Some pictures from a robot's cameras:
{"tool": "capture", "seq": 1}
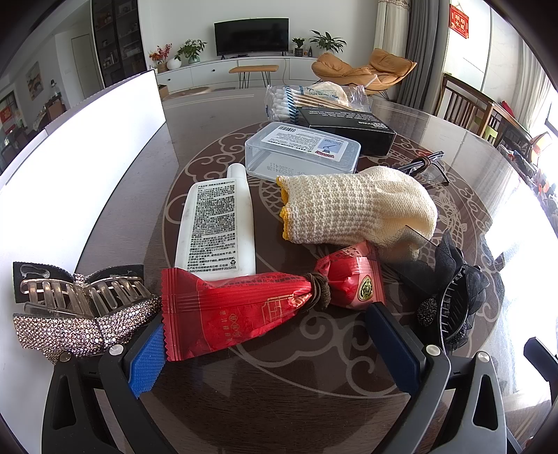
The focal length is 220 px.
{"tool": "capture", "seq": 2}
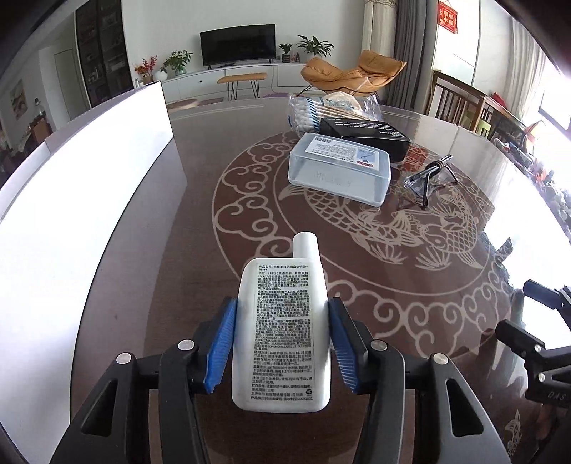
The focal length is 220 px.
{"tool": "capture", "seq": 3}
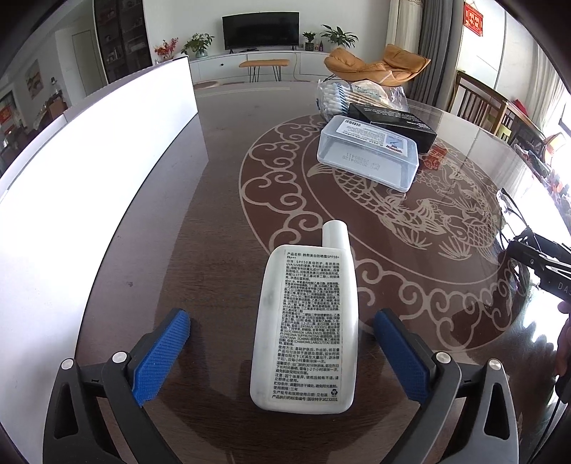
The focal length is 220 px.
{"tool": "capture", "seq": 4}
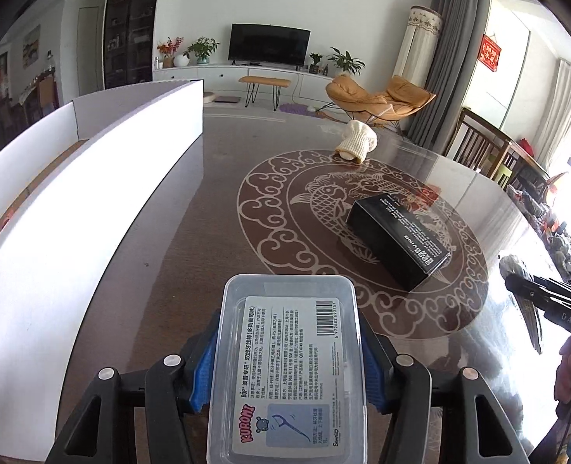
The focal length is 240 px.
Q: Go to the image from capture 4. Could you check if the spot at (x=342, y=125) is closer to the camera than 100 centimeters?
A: Yes
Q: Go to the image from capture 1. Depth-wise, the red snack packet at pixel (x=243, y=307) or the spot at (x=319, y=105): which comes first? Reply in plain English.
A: The red snack packet at pixel (x=243, y=307) is closer to the camera.
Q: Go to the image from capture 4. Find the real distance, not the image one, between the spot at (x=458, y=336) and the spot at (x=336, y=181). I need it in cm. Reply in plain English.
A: Somewhere around 25.1 centimeters.
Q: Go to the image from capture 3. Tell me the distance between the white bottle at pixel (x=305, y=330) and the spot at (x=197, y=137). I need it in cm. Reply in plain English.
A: approx 25.2 centimeters
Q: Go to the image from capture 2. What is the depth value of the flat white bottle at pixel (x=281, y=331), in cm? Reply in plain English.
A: The depth is 10.0 centimeters.
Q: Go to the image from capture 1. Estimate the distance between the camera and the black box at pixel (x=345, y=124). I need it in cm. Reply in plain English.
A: 18.7 centimeters or so.
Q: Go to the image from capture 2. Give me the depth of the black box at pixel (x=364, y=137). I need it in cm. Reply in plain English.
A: About 20.5 centimeters.
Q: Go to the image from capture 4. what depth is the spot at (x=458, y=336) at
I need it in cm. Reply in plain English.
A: That's 17.5 centimeters.
